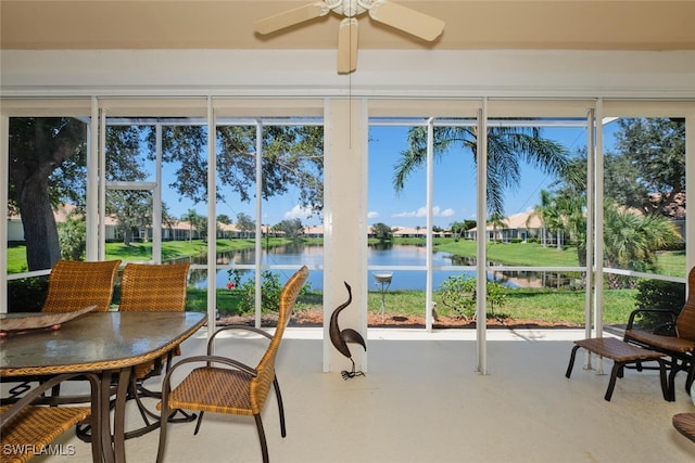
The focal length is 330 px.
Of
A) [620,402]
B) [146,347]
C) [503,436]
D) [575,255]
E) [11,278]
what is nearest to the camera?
[146,347]

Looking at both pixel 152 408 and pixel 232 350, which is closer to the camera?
pixel 152 408

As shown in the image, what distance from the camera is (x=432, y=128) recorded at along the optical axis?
4.54m

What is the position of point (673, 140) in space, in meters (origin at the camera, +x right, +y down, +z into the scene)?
(3.85, -1.08, 3.93)

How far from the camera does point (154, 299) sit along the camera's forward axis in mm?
2469

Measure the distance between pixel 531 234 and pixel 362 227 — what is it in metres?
3.12

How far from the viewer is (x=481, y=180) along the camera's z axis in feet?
10.5

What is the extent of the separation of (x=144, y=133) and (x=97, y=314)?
3.09 meters

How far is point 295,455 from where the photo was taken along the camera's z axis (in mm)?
1929

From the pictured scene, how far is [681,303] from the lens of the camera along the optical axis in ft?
12.7

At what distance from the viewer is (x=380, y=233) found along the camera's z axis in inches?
197

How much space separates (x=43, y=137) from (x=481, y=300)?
5.03 metres

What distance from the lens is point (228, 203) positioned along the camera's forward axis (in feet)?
15.0

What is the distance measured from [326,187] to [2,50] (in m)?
2.99

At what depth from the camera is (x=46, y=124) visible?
3.73 m

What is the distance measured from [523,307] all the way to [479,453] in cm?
384

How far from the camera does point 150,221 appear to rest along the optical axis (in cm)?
433

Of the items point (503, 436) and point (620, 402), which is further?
point (620, 402)

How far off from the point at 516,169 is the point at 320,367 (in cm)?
387

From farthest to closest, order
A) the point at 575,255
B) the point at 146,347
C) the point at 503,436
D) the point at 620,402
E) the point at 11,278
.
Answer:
the point at 575,255 > the point at 11,278 > the point at 620,402 > the point at 503,436 > the point at 146,347

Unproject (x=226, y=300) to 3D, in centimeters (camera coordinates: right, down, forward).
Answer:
(-171, 98, 469)

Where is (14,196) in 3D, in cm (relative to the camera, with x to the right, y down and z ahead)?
(-358, -37, 358)

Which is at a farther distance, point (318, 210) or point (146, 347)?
point (318, 210)
